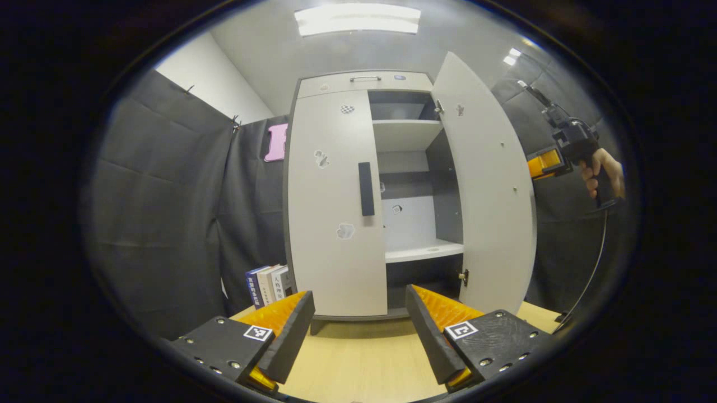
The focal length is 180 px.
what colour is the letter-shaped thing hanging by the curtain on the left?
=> pink
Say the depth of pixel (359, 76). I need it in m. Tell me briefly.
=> Close to 0.543 metres.
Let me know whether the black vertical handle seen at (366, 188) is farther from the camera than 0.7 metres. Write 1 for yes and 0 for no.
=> 0
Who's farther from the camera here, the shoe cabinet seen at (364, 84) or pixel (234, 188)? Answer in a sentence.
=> I'd go with pixel (234, 188).
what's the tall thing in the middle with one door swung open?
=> a cabinet
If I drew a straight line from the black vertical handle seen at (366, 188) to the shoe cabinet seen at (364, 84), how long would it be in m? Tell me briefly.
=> Estimated: 0.479 metres.
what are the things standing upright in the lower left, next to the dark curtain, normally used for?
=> they're books, so they're normally used for reading.
